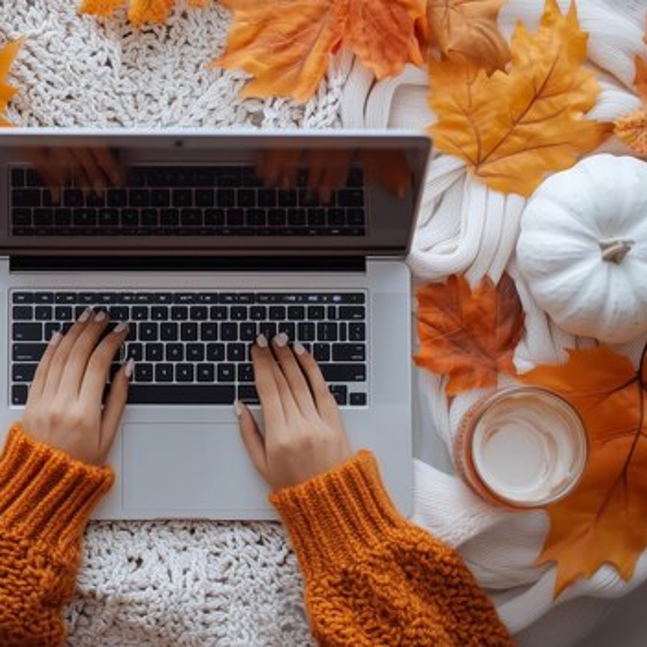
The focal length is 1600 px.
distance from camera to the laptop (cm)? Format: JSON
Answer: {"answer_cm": 111.6}
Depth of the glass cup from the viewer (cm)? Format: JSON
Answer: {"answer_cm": 109.8}
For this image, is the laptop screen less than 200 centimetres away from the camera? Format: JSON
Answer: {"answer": true}
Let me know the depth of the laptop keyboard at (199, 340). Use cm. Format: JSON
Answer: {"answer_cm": 111.6}
